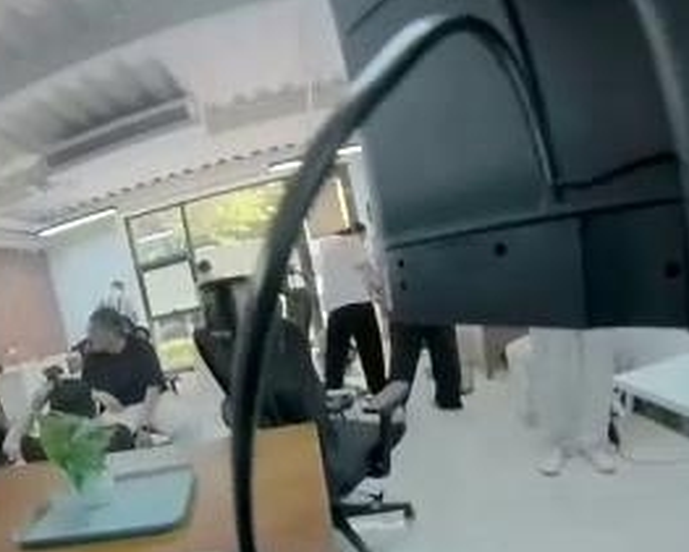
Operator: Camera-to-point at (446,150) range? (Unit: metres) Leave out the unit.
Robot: 0.48
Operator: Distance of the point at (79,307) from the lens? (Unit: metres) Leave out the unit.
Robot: 3.92
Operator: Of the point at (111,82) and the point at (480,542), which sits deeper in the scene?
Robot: point at (111,82)
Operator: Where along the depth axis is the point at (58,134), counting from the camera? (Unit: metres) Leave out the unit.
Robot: 2.79
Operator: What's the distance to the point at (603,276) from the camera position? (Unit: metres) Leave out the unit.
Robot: 0.34
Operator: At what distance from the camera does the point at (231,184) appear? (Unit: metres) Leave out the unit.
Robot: 4.24
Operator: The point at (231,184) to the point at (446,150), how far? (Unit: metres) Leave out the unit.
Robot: 4.09
